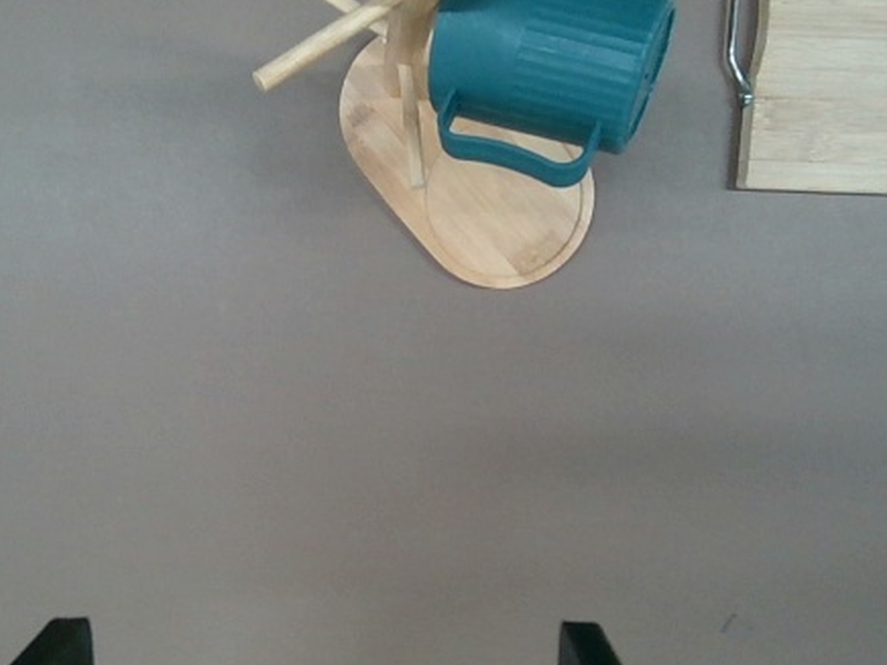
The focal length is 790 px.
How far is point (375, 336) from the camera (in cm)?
62.1
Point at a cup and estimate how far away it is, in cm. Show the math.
Pixel: (546, 47)
Opposite edges: (432, 42), (647, 96)
Apparent span = sqrt((647 - 432)^2 + (96 - 42)^2) = 222 px
Real span ≈ 10.1 cm
Depth = focal length * real span / apparent span = 790 * 10.1 / 222 = 35.9 cm
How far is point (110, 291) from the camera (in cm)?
61.3
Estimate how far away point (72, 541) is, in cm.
64.3
